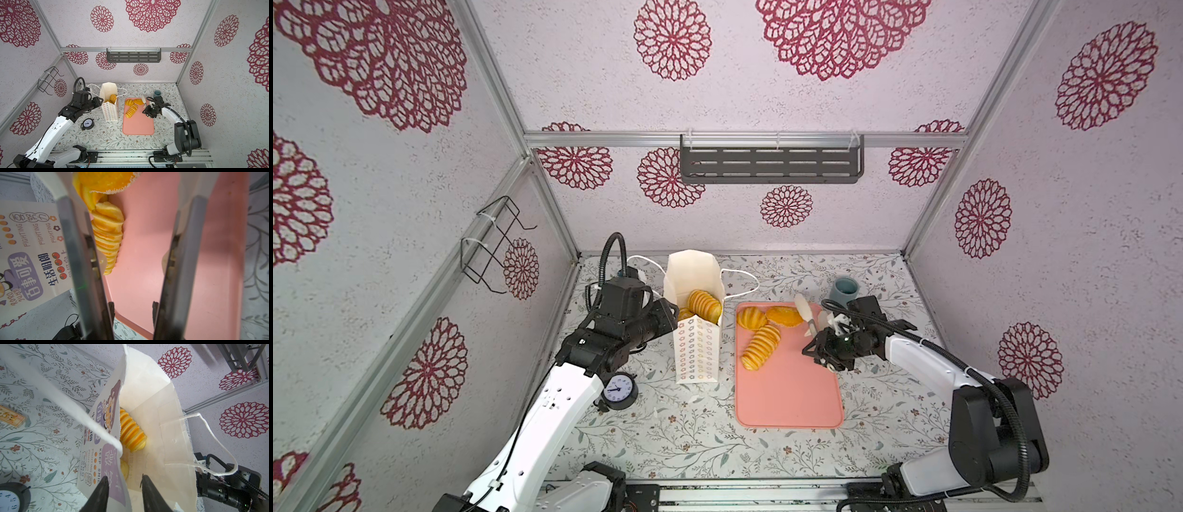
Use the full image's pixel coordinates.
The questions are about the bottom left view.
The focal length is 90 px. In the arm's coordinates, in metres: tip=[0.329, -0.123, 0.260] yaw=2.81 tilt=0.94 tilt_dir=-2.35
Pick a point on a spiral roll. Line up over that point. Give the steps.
Spiral roll: pixel (131, 432)
Where the gripper would land: (125, 481)
Error right in the image ~ 0.071 m
Error up in the image ~ 0.083 m
Image right, in the arm's axes = (cos(yaw), sin(yaw)) = (cos(2.81), sin(2.81)) = (-0.946, 0.326)
Image up, in the arm's axes = (-sin(yaw), cos(yaw)) = (-0.326, -0.946)
Move = error right * image right + error up * image up = 0.071 * (-0.946, 0.326) + 0.083 * (-0.326, -0.946) = (-0.094, -0.055) m
Target = tip + move = (0.329, -0.123) + (-0.094, -0.055) = (0.235, -0.178) m
Length of the move = sqrt((-0.094)**2 + (-0.055)**2) = 0.109 m
Already lined up (within 0.02 m)? 0.109 >= 0.02, so no
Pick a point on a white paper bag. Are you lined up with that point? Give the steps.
White paper bag: pixel (153, 402)
Where the gripper would land: (125, 481)
Error right in the image ~ 0.099 m
Error up in the image ~ 0.144 m
Image right, in the arm's axes = (cos(yaw), sin(yaw)) = (cos(2.81), sin(2.81)) = (-0.946, 0.326)
Image up, in the arm's axes = (-sin(yaw), cos(yaw)) = (-0.326, -0.946)
Move = error right * image right + error up * image up = 0.099 * (-0.946, 0.326) + 0.144 * (-0.326, -0.946) = (-0.141, -0.104) m
Target = tip + move = (0.329, -0.123) + (-0.141, -0.104) = (0.188, -0.227) m
Length of the move = sqrt((-0.141)**2 + (-0.104)**2) = 0.175 m
Lined up (within 0.02 m)? 0.175 >= 0.02, so no
